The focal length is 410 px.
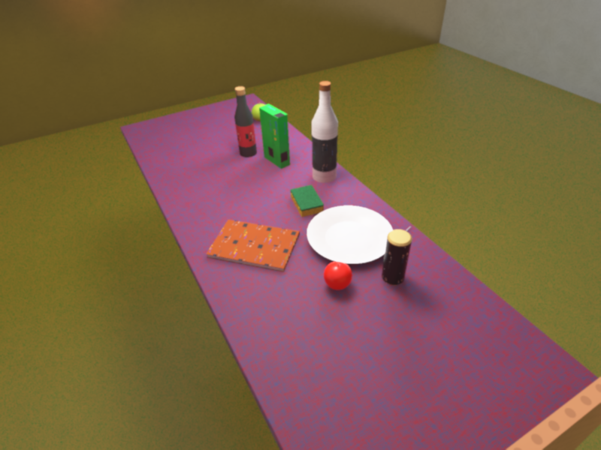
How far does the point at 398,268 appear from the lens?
0.923 meters

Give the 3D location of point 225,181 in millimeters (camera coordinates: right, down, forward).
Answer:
(-237, -139, 1312)

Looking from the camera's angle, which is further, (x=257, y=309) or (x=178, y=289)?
(x=178, y=289)

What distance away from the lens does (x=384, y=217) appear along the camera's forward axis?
1.153 meters

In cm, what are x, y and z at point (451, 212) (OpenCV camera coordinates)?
(94.5, -7.8, 259.3)

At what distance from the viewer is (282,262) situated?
101.6cm

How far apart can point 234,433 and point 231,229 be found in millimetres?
950

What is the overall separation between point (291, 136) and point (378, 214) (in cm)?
54.9

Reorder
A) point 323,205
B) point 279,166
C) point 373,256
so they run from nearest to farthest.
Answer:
point 373,256 → point 323,205 → point 279,166

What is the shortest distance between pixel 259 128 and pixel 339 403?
3.596 feet

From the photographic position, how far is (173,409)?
169.5 cm

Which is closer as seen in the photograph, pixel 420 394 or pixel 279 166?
pixel 420 394

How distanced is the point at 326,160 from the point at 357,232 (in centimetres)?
26.1

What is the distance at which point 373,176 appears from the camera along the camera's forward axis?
2921mm

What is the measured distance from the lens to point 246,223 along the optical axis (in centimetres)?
113.1

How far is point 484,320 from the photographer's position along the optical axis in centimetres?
88.2

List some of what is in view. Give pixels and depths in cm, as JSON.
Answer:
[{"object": "can", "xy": [396, 256], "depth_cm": 89.9}, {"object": "sponge", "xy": [306, 200], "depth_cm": 117.5}, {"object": "bottle", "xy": [244, 125], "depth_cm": 133.9}]

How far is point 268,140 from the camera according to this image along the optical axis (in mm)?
1337
